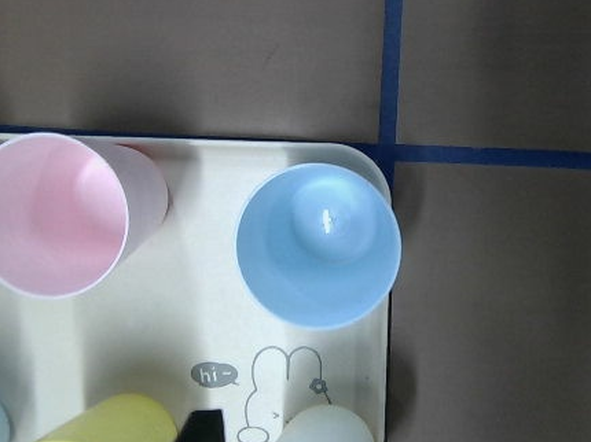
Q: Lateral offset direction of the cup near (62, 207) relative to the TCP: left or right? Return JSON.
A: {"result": "left"}
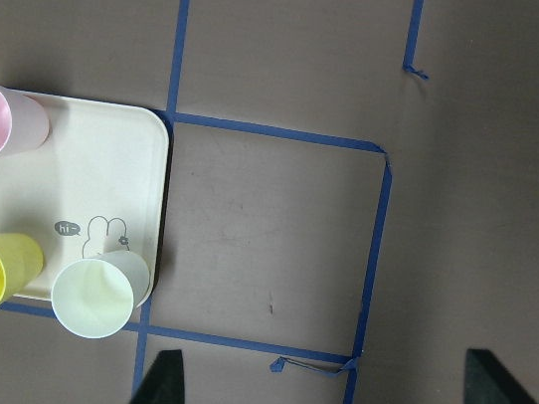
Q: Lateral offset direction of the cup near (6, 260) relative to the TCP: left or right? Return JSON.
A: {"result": "left"}
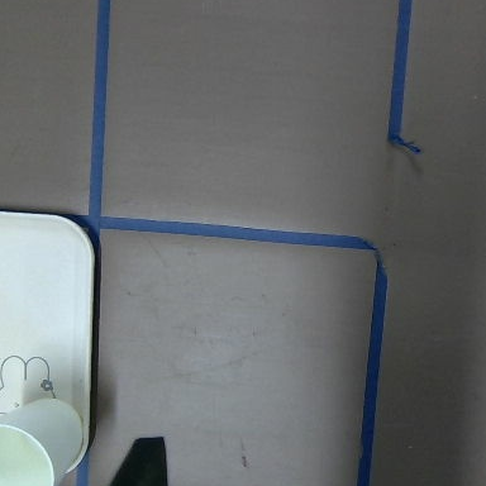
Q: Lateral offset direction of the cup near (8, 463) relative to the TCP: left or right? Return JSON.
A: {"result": "left"}
